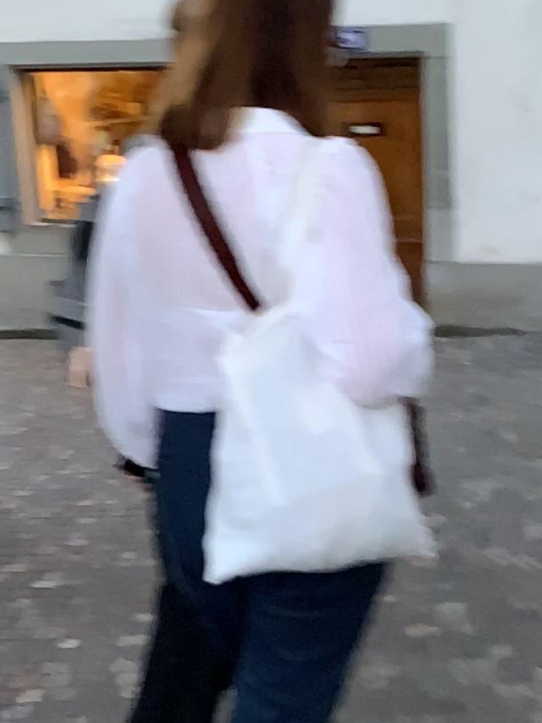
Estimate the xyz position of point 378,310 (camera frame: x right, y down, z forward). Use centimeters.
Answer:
(14, -7, 183)

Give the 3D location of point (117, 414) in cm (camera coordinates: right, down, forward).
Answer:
(-23, 8, 213)

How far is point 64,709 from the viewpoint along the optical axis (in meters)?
3.68

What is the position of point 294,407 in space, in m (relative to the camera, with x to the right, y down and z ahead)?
(0.03, 0.06, 1.79)

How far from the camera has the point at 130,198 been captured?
204 centimetres

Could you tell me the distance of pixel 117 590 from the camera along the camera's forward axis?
4.62 metres

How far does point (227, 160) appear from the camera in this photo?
1902 mm

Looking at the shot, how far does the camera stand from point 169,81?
198 centimetres

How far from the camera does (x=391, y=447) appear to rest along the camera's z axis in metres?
1.84

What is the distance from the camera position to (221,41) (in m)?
1.91

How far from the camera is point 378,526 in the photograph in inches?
71.2

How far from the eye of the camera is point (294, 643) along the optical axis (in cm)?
200
